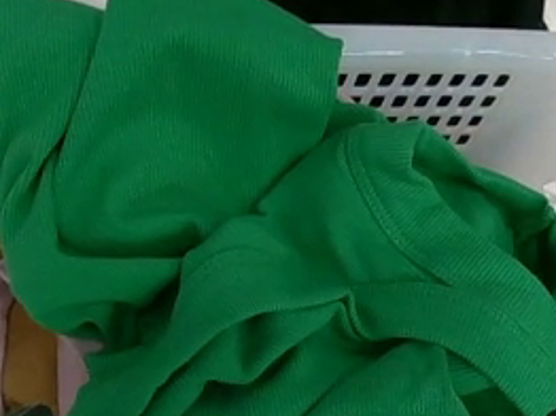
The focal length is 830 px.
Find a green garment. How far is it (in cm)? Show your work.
Location: (321, 300)
Edge pixels: (47, 328), (523, 187)
Apparent size = sqrt((523 - 47)**2 + (328 - 187)**2) = 496 px
True size ~ 18.0 cm
Distance = focal length * true size / apparent size = 830 * 18.0 / 496 = 30.1 cm
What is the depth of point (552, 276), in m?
0.310
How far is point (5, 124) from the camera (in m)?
0.268
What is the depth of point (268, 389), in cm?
26.7
